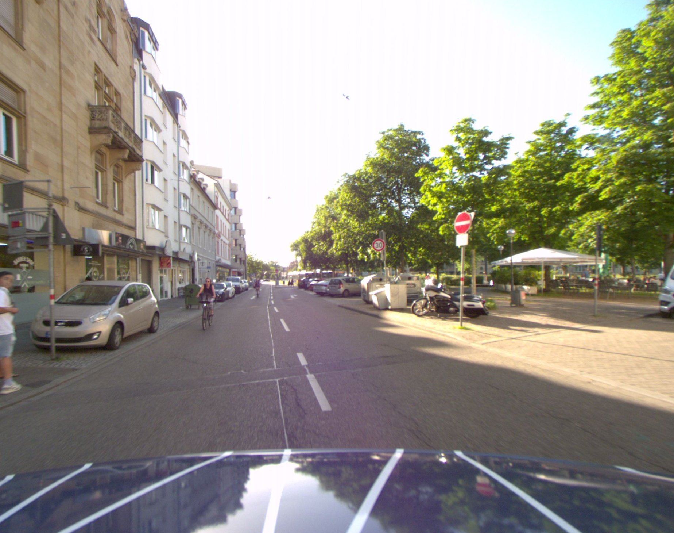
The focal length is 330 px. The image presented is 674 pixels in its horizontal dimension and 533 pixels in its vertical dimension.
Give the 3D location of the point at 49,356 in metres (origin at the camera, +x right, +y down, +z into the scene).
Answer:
(-6.42, 1.99, 6.40)

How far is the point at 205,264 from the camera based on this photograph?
113ft

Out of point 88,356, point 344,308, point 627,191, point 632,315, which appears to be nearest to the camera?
point 88,356

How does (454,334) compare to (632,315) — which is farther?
(632,315)

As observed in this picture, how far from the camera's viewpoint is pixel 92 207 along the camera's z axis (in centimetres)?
1326

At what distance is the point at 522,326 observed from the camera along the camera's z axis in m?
10.5

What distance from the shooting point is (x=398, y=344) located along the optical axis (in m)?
8.00

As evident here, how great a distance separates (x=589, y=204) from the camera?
879 inches

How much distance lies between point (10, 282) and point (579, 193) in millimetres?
27018

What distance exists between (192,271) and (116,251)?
17965 millimetres

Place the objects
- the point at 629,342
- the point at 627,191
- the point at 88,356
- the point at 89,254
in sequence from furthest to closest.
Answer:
1. the point at 627,191
2. the point at 89,254
3. the point at 629,342
4. the point at 88,356

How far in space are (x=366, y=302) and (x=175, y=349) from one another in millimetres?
12714

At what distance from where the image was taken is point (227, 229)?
57820 mm

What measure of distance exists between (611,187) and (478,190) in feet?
31.0

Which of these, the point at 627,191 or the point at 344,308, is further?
the point at 627,191

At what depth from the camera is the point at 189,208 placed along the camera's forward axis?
98.8 ft

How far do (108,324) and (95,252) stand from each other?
22.1ft

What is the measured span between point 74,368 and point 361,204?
62.1ft

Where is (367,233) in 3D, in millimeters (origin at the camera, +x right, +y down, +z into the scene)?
(1667, -2032, 21335)

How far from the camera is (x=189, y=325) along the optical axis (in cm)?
1206

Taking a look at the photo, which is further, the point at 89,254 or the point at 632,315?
the point at 632,315

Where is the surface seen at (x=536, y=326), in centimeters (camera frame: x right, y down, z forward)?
(566, 178, 1061)

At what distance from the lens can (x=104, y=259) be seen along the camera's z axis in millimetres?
12338
